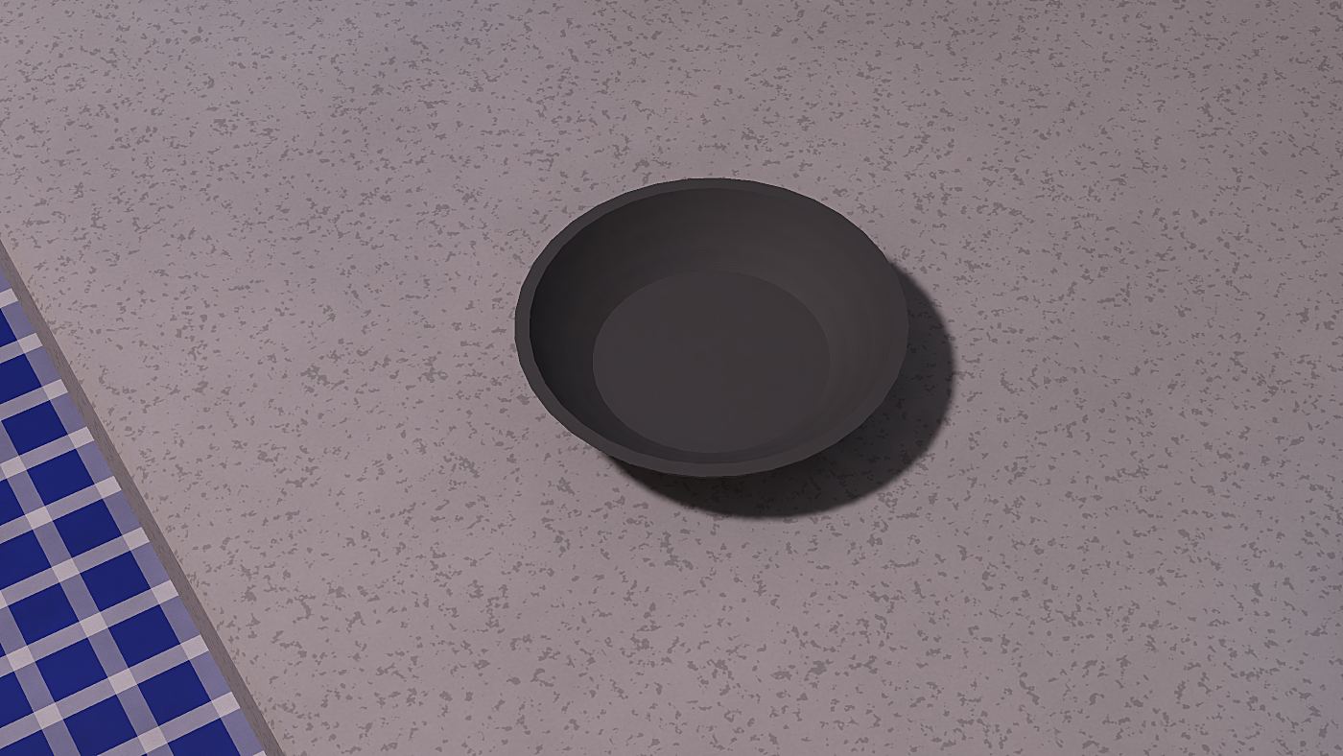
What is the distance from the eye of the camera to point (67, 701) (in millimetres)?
1207

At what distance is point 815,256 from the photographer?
0.486m

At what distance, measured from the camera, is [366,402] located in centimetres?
47.6

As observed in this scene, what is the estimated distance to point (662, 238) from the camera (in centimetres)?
49.1

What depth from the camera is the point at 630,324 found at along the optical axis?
19.00 inches

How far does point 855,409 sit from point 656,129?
0.102 meters

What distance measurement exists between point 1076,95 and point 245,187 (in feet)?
0.616

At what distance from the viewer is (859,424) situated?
1.474 ft

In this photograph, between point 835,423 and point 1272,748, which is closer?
point 1272,748

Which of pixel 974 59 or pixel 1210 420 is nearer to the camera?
pixel 1210 420

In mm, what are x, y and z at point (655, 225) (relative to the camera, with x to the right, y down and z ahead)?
(-3, -32, 490)

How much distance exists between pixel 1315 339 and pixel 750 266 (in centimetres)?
11.8

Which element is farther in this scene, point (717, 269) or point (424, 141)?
point (424, 141)

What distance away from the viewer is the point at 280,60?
54.1cm

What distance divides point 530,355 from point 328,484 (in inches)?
1.87

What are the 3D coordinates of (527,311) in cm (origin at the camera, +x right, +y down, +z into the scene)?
(-2.9, -1.3, 46.9)

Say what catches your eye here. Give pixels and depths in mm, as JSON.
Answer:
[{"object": "bowl", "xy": [711, 327], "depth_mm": 482}]

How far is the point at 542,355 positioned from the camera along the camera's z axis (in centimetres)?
46.6
